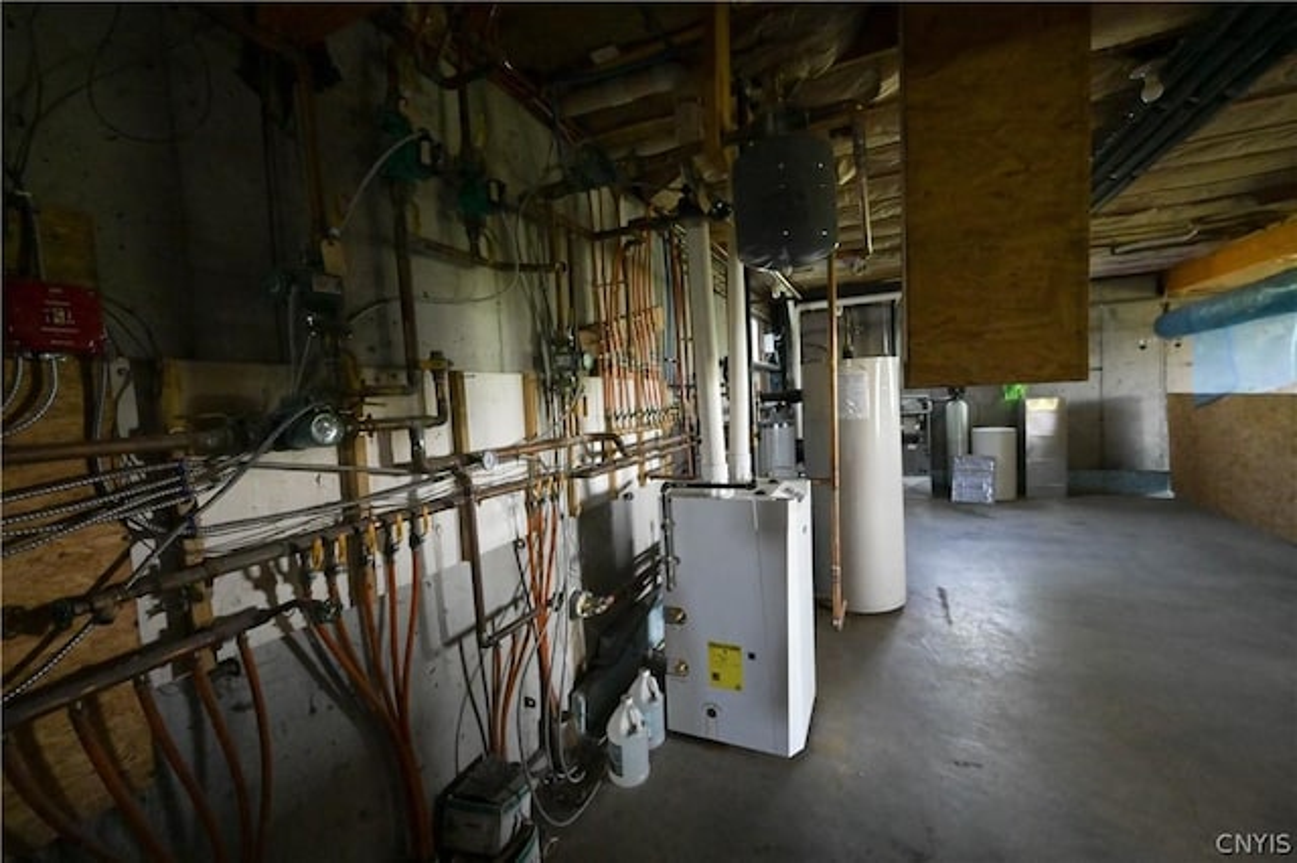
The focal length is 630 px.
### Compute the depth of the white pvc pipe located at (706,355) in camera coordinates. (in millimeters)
Approx. 2419 mm.

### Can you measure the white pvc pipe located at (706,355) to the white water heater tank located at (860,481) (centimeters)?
Approx. 133.8 cm.

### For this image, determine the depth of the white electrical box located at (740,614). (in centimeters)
Approx. 219.7 cm.

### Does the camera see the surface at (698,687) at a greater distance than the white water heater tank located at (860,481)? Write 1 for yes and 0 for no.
0

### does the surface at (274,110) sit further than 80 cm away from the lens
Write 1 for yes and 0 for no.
1

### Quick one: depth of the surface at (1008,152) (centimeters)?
Approx. 139.1 cm.

